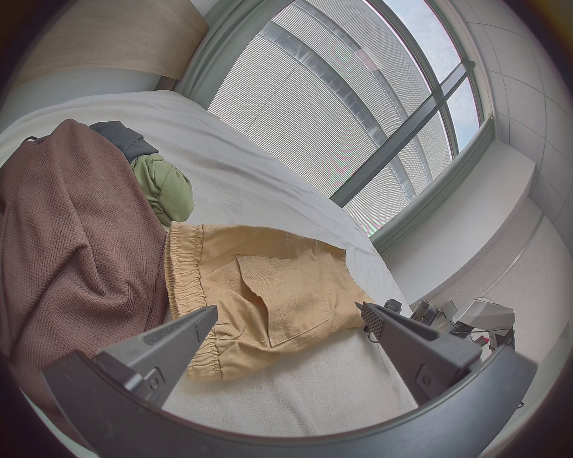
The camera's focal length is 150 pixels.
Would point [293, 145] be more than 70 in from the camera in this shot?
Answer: no
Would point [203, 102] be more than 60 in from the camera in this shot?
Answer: no
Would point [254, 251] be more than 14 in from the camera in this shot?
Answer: no
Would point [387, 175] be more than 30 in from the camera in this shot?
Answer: yes
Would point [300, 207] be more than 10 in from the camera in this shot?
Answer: yes
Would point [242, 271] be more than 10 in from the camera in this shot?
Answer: no
